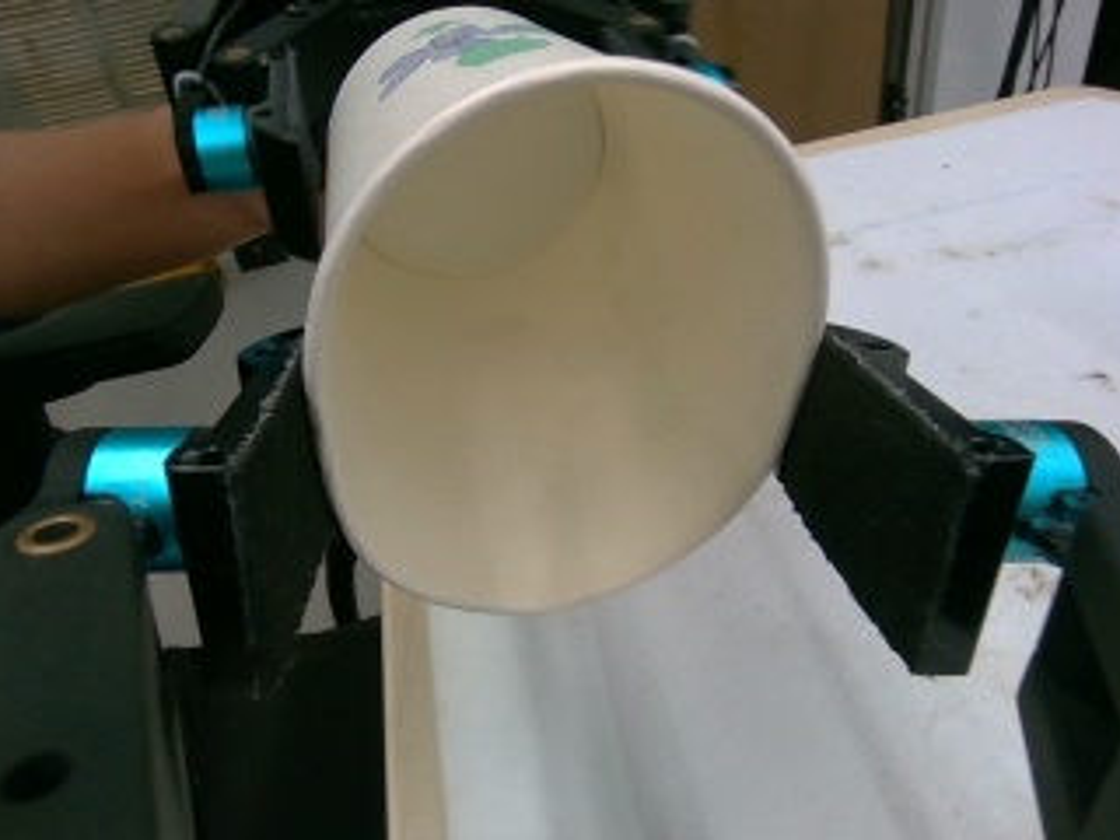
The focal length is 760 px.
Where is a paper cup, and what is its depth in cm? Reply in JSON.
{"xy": [572, 285], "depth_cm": 14.5}
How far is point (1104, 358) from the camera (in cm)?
28.8
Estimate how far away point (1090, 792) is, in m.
0.061
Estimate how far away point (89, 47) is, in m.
2.154
